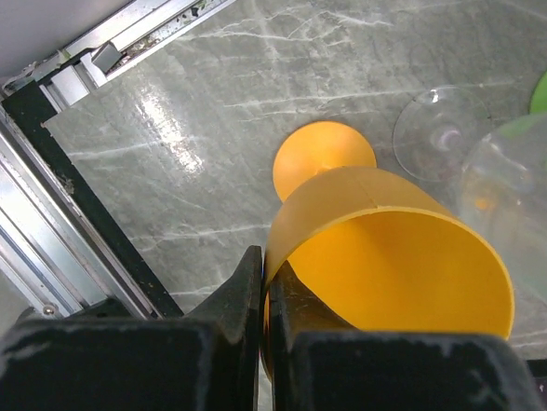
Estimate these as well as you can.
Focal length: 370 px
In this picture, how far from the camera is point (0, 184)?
That's 11.5in.
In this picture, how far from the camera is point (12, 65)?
That's 10.6in.
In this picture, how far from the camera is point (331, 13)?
That's 9.3in.
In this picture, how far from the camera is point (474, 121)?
That's 10.1in.
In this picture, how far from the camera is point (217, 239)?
That's 11.9in.
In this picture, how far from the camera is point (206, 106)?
That's 10.3in.
